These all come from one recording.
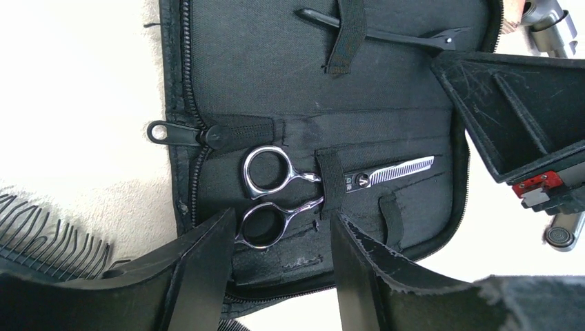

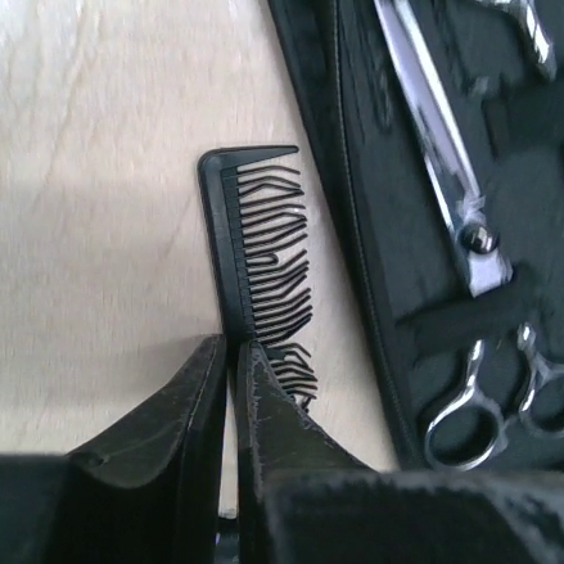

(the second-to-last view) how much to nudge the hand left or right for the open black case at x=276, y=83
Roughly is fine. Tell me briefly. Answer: Roughly 2 millimeters left.
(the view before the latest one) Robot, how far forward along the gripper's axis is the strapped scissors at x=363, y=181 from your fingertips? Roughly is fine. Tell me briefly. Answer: 36 millimeters ahead.
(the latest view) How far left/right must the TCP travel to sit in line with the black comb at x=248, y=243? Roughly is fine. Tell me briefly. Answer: 5 millimeters right, roughly.
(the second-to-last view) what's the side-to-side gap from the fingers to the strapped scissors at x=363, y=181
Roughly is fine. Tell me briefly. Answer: Roughly 49 millimeters right.
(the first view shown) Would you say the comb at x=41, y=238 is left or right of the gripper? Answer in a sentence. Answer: That's left.
